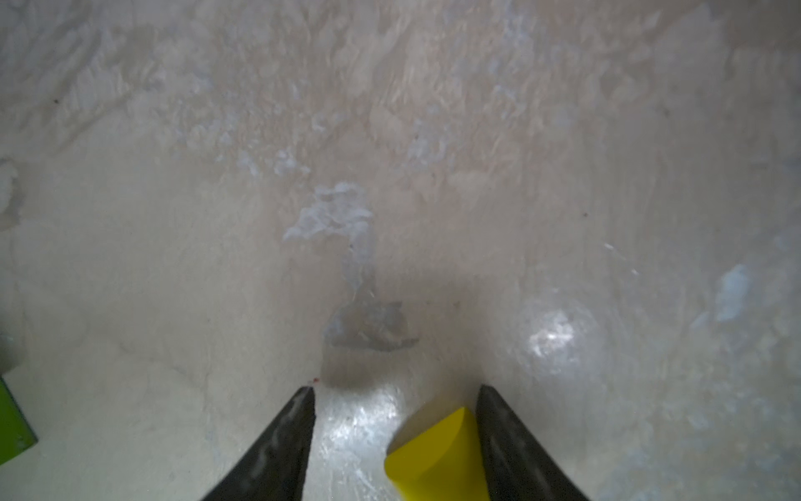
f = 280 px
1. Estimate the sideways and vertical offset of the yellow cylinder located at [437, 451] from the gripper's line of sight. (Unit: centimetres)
1.4 to the right, then 0.7 down
